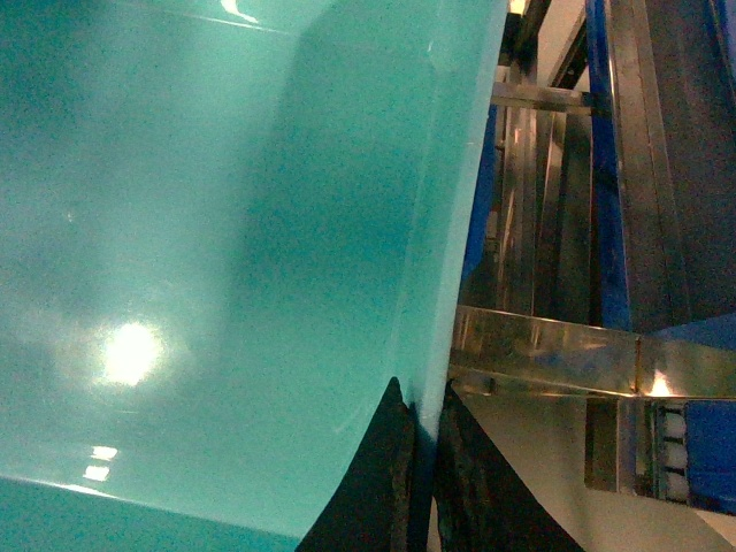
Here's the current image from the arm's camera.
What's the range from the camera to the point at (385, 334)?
The depth is 18.3 cm.

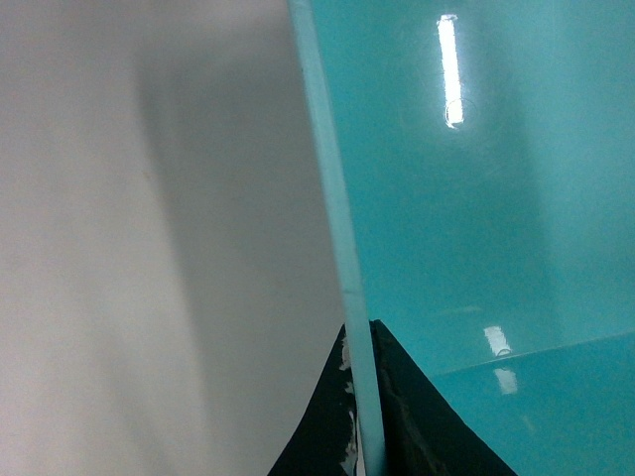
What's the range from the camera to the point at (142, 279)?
The depth is 19.6 cm.

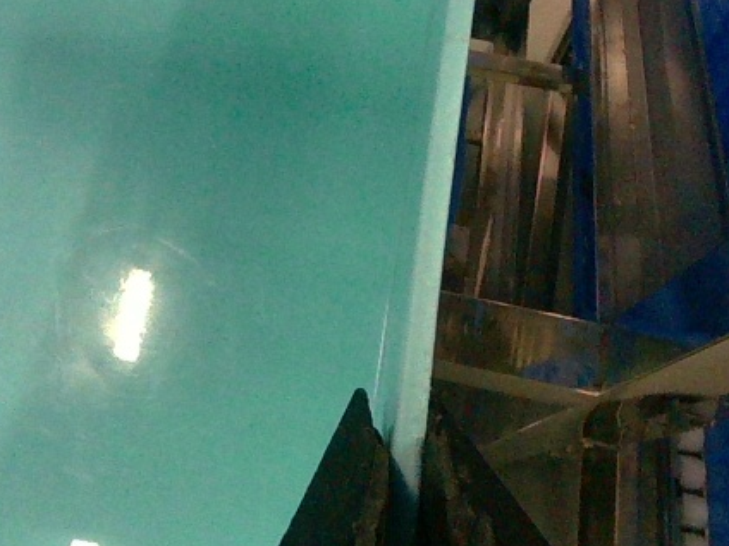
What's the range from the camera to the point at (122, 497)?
The depth is 18.1 cm.

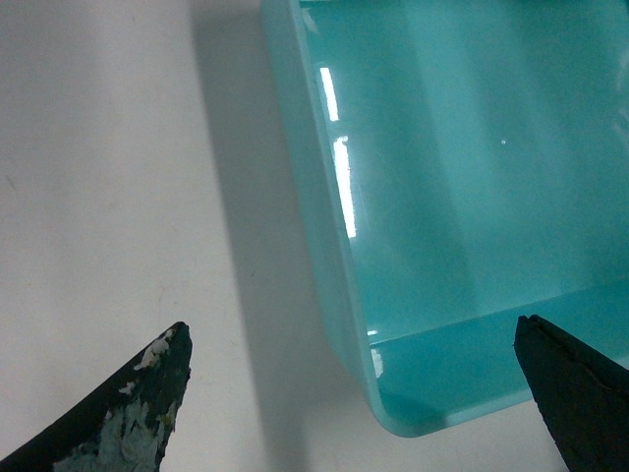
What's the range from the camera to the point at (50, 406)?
The depth is 18.5 cm.

